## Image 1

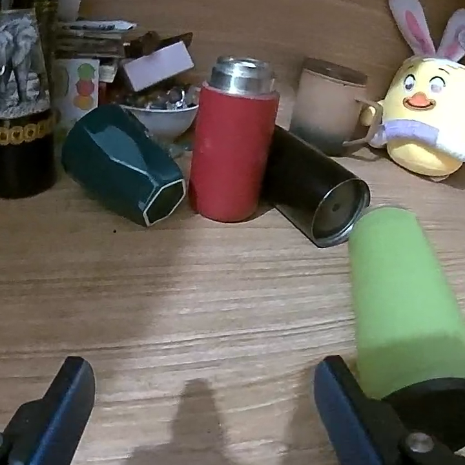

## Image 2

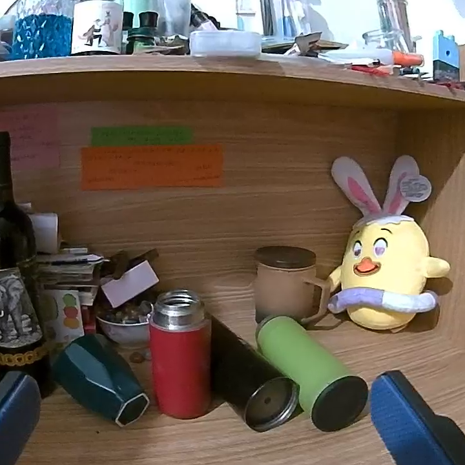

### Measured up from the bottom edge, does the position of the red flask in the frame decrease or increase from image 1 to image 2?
decrease

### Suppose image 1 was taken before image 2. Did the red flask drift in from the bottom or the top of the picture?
the top

